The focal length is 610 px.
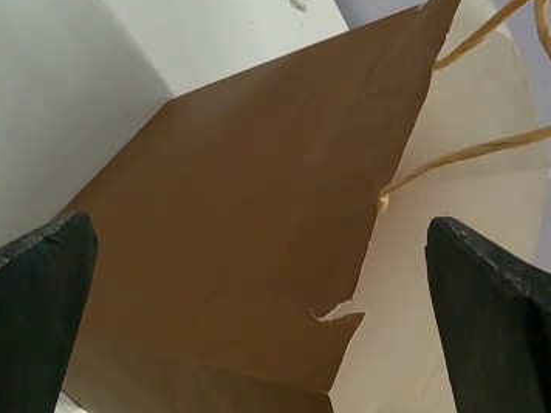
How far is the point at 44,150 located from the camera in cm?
40.6

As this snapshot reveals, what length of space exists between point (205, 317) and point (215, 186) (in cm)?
8.8

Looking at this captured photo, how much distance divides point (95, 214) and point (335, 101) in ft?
0.57

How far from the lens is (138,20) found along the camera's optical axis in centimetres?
46.0

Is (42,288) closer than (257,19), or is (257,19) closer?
(42,288)

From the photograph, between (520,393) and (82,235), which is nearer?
(520,393)

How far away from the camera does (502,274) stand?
0.10 m

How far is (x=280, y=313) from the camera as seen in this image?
0.722 ft

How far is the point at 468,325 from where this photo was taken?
11.8 centimetres

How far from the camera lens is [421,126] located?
0.24 meters

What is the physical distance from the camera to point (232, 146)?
0.33m

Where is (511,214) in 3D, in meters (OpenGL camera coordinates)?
(0.118, -0.004, -0.303)

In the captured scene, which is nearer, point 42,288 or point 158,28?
point 42,288

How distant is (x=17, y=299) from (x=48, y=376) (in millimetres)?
24

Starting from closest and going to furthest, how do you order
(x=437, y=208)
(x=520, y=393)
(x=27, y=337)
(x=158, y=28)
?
(x=520, y=393) → (x=27, y=337) → (x=437, y=208) → (x=158, y=28)

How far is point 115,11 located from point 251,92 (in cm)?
14.8

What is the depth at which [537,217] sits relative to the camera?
0.32m

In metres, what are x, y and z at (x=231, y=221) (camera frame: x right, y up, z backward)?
(-0.020, -0.007, -0.280)

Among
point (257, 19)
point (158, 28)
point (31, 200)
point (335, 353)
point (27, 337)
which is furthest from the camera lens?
point (257, 19)

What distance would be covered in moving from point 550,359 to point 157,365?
0.645 ft

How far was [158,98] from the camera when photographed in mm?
474

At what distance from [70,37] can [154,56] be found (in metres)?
0.07

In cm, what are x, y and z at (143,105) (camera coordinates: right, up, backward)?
(-10.1, 7.7, -46.3)
